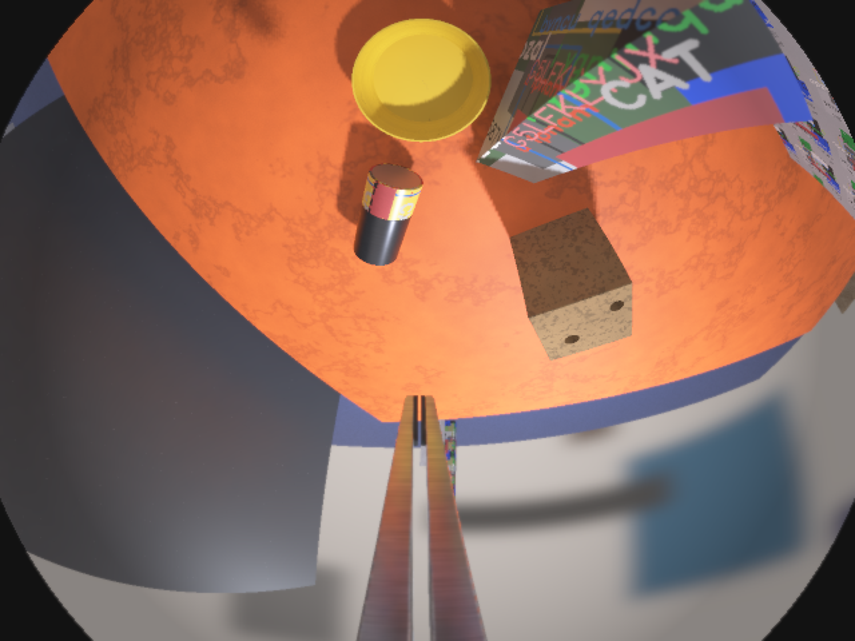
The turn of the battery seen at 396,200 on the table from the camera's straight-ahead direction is 16 deg.
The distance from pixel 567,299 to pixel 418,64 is 153 mm.
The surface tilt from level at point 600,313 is 0 deg.
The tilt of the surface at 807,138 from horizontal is 90 deg.
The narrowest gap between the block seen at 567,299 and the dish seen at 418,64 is 94 mm.
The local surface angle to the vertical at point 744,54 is 39 deg.
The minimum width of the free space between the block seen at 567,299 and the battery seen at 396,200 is 75 mm.
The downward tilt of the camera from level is 37 deg.
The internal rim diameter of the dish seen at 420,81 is 65 mm.
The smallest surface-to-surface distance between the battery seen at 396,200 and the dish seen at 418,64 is 25 mm.
